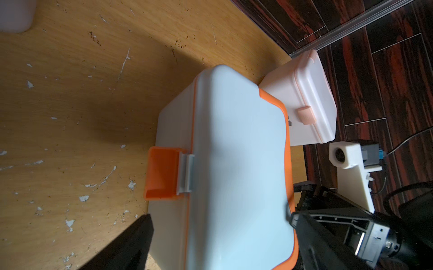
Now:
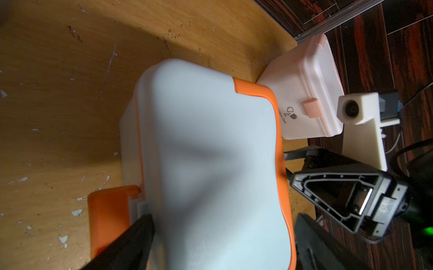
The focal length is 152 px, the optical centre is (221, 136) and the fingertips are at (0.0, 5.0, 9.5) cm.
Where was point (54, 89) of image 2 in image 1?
[73, 84]
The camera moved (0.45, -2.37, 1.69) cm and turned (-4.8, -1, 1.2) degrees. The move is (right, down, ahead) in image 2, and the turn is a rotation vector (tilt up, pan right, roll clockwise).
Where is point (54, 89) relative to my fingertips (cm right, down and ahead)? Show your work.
In image 1: (73, 84)
Lens distortion: small
With the camera's turn undone = (73, 84) rotated by (4.8, 1, -1.2) degrees = (72, 74)
Disparity in x = 72 - 54 = 18 px
Pixels from centre = 72 - 221 = -149 px
Depth = (focal length · move right - pixels from centre · move ahead) / disparity = (152 · 0.45 - (-149) · 1.69) / 18 = (68.4 - (-251.81)) / 18 = 320.21 / 18 = 17.8 cm
Right of the camera ≈ -19.7 cm
Down from the camera ≈ -5.2 cm
Offset = (right, down, depth) - fingertips = (-19.7, -5.2, 17.8) - (0.0, 5.0, 9.5) = (-19.7, -10.2, 8.3) cm
Between the fingers? no
